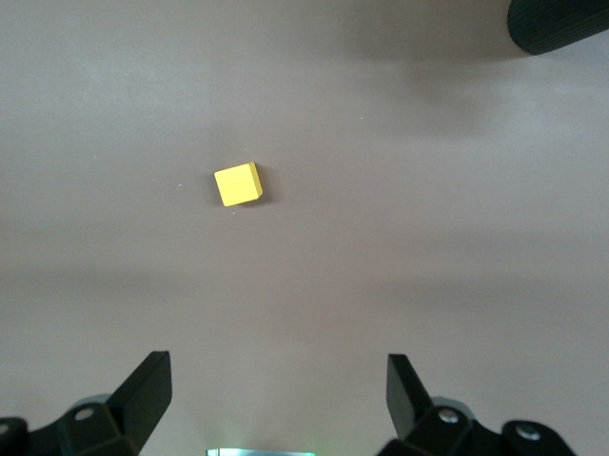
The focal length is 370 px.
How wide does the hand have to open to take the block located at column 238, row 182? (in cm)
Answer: Close to 5.5 cm.
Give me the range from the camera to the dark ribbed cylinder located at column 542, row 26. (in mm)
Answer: About 426 mm.
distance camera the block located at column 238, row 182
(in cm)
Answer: I'd say 49.6 cm.
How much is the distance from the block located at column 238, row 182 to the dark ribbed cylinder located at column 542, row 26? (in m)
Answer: That's roughly 0.414 m.
